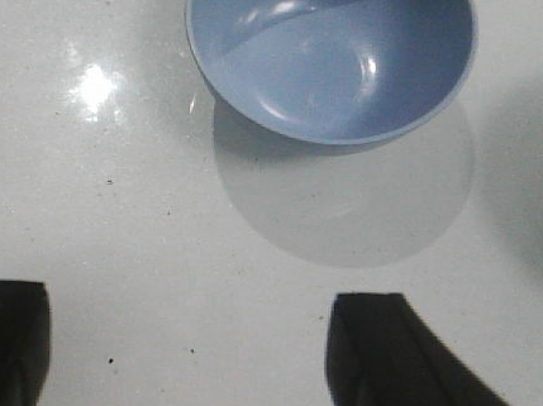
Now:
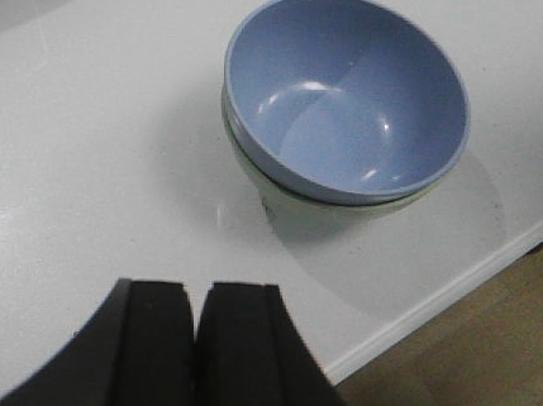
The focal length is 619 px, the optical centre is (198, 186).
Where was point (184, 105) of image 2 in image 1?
[512, 90]
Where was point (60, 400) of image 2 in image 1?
on the gripper
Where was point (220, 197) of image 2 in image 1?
[530, 221]
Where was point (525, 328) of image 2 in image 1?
out of view
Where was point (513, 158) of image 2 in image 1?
out of view
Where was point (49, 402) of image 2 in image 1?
on the gripper
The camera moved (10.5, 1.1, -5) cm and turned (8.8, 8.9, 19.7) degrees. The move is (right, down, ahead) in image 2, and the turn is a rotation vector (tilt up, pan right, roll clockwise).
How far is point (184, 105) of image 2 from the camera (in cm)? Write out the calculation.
Same point in image 1: (512, 90)
Lens distortion: small
Corrected for the turn = (512, 90) rotated by (-8.8, -8.9, -19.7) degrees = (365, 111)
Parallax in x = 365 - 184 = 181 px
Pixels from centre = 365 - 198 = 167 px
Depth = (focal length × move right - pixels from centre × move ahead) / parallax = (619 × 10.5 - 167 × (-5)) / 181 = (6499.5 - (-835)) / 181 = 7334.5 / 181 = 40.5 cm
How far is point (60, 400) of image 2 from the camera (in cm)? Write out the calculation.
Same point in image 1: it moves with the camera, so can't triangulate
Estimated depth ≈ 7.7 cm
